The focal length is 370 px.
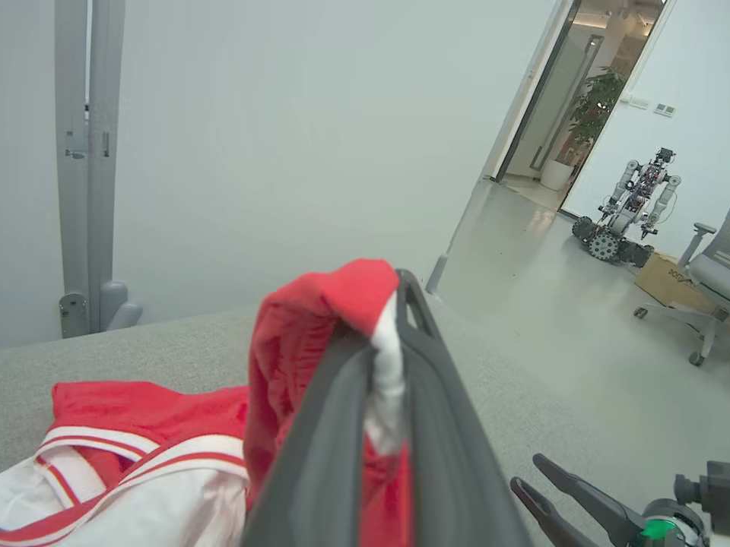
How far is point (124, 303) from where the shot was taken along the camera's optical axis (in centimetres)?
69.0

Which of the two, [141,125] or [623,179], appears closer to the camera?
[141,125]

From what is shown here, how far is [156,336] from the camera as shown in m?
0.41

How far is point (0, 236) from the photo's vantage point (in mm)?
514

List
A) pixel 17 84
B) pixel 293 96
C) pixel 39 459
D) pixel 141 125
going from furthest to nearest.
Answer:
pixel 293 96, pixel 141 125, pixel 17 84, pixel 39 459

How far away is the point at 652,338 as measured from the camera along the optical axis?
1.90 metres

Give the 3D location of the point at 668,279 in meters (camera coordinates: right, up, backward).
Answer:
(1.977, -0.039, -2.338)

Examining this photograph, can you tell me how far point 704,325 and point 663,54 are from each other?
259.3 cm

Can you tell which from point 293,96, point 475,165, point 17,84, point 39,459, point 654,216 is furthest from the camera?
point 654,216

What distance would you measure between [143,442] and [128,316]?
1.651 ft

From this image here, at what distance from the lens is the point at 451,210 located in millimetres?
1166

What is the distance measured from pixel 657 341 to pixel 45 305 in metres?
2.43

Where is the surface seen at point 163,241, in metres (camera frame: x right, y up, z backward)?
(-0.363, 0.057, -0.676)

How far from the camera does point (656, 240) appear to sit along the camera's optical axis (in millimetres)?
3056

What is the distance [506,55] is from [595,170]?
10.832 ft

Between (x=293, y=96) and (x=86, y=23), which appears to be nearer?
(x=86, y=23)

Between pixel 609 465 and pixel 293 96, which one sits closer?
pixel 609 465

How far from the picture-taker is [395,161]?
2.985 ft

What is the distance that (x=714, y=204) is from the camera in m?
2.73

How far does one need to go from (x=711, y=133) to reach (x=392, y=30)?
11.265ft

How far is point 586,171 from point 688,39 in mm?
1308

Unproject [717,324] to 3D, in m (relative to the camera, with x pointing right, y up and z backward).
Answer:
(1.851, -0.272, -1.857)

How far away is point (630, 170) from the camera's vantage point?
2951 mm
